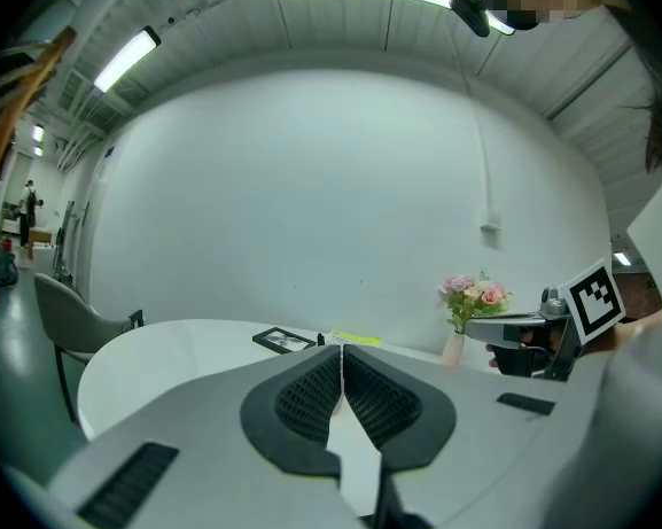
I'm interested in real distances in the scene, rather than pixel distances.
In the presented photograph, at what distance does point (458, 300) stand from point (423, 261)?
0.221 m

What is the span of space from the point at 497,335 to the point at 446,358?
42.5 centimetres

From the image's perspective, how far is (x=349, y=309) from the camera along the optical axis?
648 mm

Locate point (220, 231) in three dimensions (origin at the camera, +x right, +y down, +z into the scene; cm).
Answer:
(-51.5, -15.3, 73.6)

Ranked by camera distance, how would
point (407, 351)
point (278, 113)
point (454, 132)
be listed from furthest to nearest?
point (278, 113)
point (454, 132)
point (407, 351)

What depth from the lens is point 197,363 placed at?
30.2 cm

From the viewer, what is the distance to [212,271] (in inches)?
28.60

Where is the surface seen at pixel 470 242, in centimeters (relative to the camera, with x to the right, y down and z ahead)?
(60.4, -9.4, 61.6)

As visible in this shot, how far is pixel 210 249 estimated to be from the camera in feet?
2.416

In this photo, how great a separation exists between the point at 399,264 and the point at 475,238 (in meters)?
0.385

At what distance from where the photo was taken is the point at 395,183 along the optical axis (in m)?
0.663

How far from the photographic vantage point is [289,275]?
0.680 m

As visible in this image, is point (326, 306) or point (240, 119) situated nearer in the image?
point (326, 306)

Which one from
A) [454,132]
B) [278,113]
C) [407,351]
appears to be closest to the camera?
[407,351]

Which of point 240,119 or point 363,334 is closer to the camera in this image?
point 363,334

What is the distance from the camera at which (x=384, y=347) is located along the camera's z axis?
594 millimetres

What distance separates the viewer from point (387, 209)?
0.659 metres

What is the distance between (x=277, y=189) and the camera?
0.716 meters

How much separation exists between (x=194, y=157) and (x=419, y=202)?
127.1cm

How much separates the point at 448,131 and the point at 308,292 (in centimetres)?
106.4

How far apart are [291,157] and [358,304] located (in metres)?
0.714

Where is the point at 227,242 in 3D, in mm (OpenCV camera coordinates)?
(-468, -97, 726)

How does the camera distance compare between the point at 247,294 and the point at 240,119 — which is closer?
the point at 247,294
